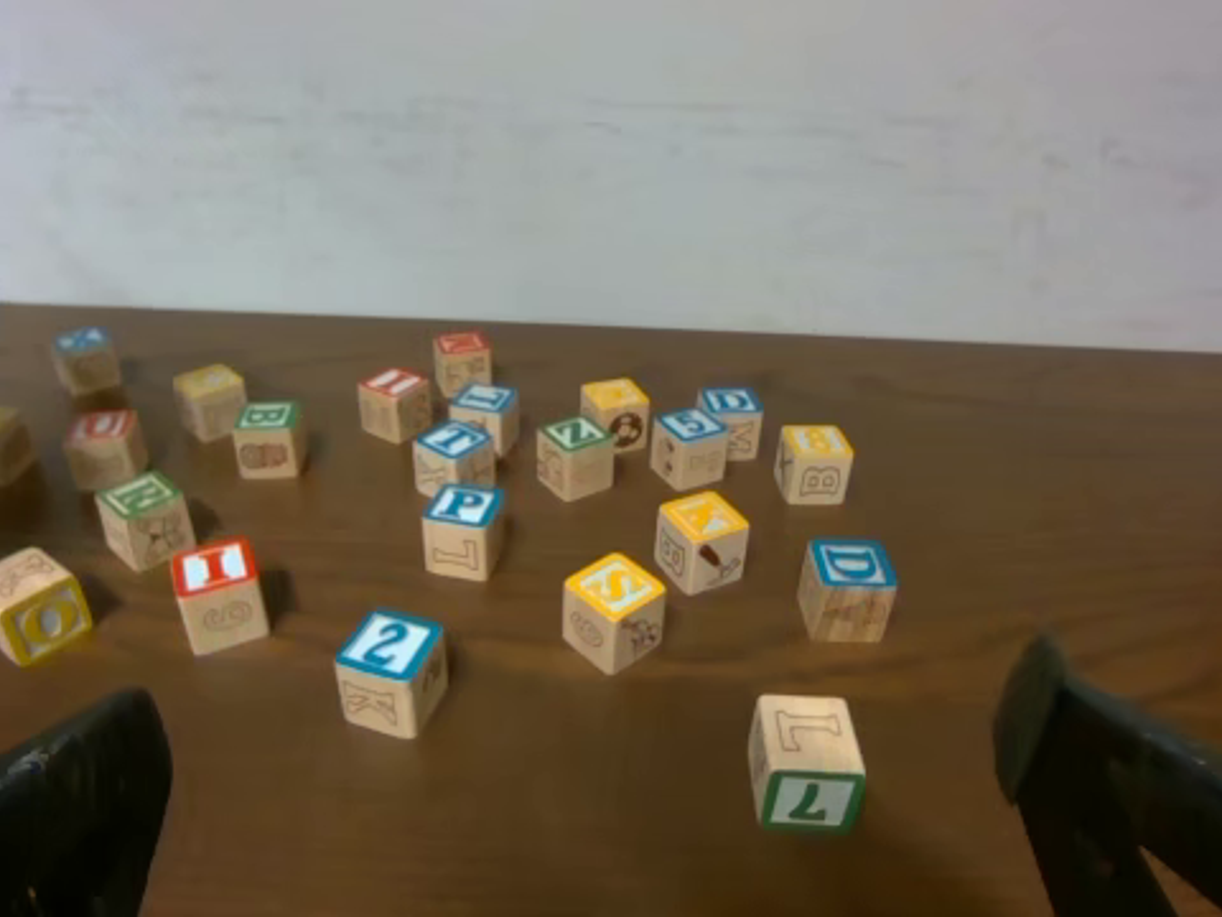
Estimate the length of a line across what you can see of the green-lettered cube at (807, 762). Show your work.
Actual size ≈ 4.1 cm
Endpoints: (807, 696), (807, 829)
Size in pixels = 829 − 696 = 133 px
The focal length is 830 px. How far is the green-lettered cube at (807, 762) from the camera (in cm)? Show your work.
Distance from the camera = focal length × actual size / size in pixels = 830 × 4.1 / 133 = 25.6 cm
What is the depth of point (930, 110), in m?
0.52
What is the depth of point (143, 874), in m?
0.09
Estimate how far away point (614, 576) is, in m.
0.32
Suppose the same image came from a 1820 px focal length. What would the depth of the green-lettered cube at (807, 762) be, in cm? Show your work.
Distance from the camera = focal length × actual size / size in pixels = 1820 × 4.1 / 133 = 56.1 cm
